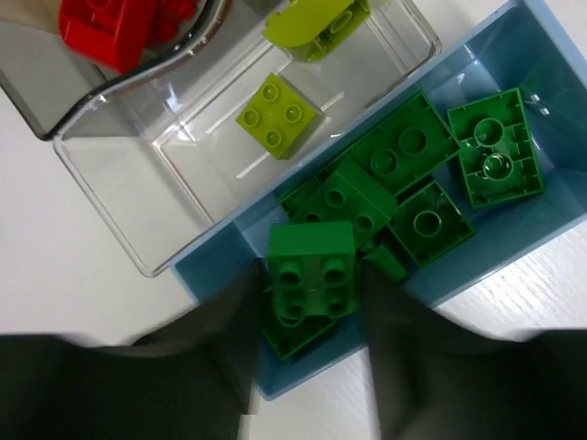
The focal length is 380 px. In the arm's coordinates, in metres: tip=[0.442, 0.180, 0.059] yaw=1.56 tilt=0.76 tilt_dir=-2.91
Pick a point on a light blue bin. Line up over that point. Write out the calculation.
Light blue bin: pixel (520, 48)
Where the gripper would land: (311, 266)
Gap right in the picture ~ 0.074 m
Gap up in the picture ~ 0.081 m
Picture right, in the arm's axes = (cos(yaw), sin(yaw)) = (cos(1.56), sin(1.56)) = (0.011, 1.000)
Picture up, in the arm's axes = (-sin(yaw), cos(yaw)) = (-1.000, 0.011)
Move = gap right * picture right + gap up * picture up = 0.074 * (0.011, 1.000) + 0.081 * (-1.000, 0.011) = (-0.080, 0.075) m
Goal = tip + move = (0.442, 0.180) + (-0.080, 0.075) = (0.362, 0.255) m
Distance to move = sqrt((-0.080)**2 + 0.075**2) = 0.110 m
Lined up to begin with (within 0.02 m)? 0.110 >= 0.02, so no
